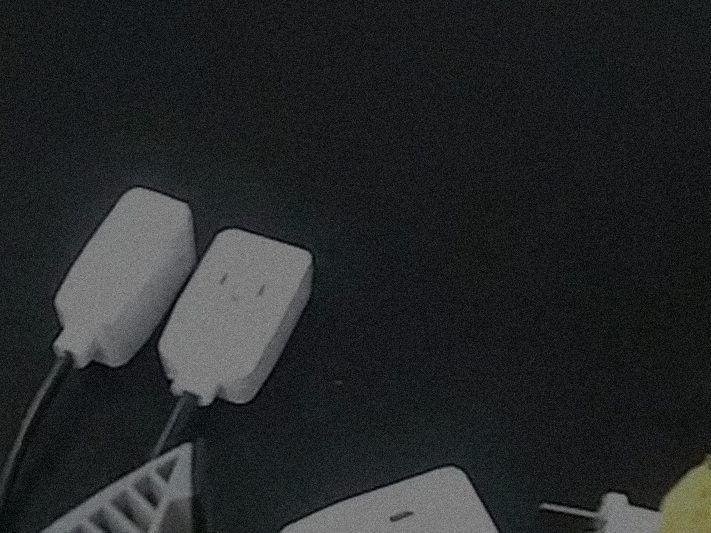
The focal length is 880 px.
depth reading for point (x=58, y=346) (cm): 25.2
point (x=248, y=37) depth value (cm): 41.1
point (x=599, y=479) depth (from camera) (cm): 26.6
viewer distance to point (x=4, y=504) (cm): 23.3
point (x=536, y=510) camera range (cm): 25.6
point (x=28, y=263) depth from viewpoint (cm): 29.9
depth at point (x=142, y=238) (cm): 27.1
